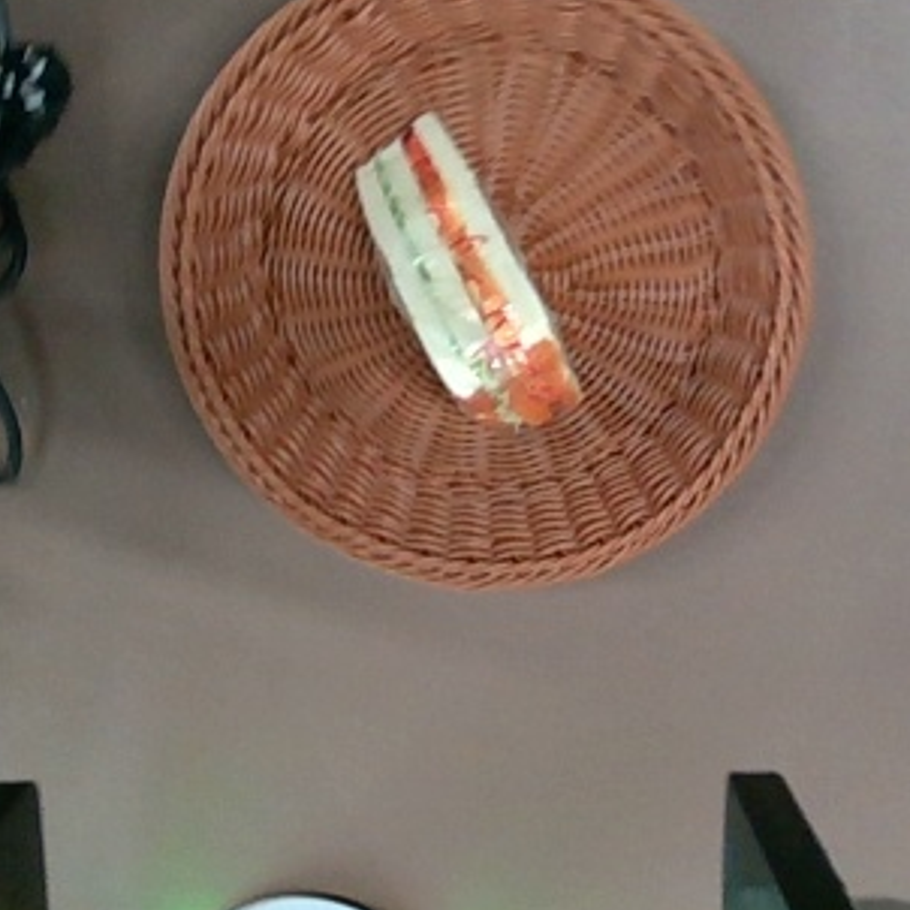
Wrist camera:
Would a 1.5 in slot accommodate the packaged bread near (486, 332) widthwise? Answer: No
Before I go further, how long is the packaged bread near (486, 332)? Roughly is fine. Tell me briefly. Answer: Around 6 in, longest side.
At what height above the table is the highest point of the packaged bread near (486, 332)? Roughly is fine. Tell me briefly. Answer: It reaches 5 in.
